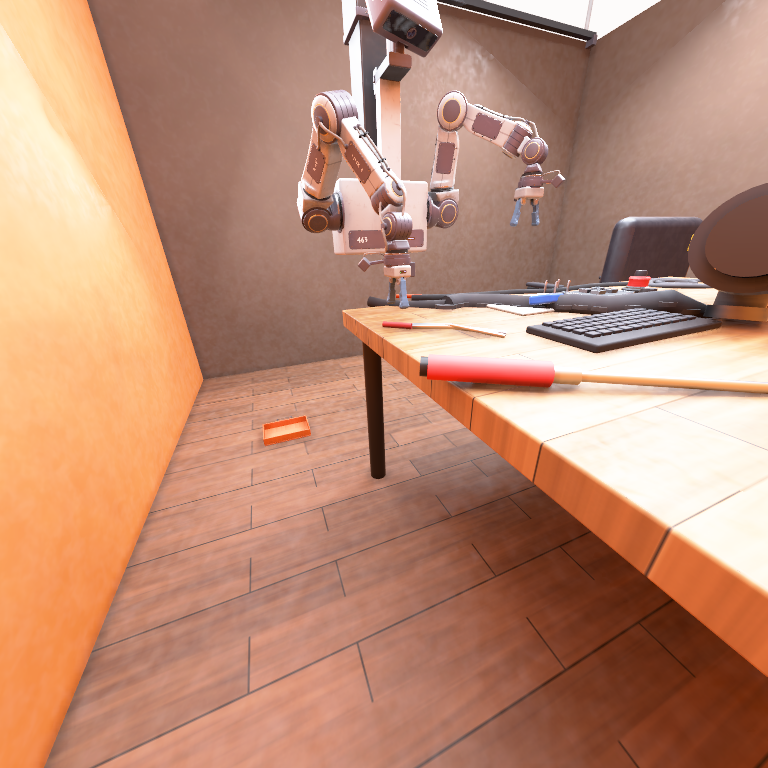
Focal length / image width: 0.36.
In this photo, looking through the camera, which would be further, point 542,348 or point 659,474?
point 542,348

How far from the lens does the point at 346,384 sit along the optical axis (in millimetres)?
2242

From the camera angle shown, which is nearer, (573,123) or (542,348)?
(542,348)

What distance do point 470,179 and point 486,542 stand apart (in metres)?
2.841

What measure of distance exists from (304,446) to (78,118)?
5.482 ft

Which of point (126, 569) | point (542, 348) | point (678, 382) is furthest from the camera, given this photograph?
point (126, 569)

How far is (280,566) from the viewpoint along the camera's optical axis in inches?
37.88

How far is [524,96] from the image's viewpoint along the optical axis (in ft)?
8.248

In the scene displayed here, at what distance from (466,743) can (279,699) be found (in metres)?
0.409

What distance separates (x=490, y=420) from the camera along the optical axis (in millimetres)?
405

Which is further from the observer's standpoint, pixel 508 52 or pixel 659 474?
pixel 508 52

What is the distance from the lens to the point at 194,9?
1685 mm

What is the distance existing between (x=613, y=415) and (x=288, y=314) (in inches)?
96.02

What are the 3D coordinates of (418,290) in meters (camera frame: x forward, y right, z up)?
(2.819, 0.325, 0.880)

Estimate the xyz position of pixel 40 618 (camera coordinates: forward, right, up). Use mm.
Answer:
(650, -745, -508)

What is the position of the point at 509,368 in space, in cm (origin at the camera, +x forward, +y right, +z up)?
(43.8, 18.3, 2.3)

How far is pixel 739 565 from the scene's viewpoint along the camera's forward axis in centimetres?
19.9

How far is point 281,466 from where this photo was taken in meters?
1.410

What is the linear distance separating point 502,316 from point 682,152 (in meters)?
2.626

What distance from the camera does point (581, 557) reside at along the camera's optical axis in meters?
0.957

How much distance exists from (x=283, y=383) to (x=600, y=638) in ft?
6.979

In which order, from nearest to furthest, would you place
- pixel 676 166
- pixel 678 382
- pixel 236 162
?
1. pixel 678 382
2. pixel 236 162
3. pixel 676 166

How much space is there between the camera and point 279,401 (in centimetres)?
202.3
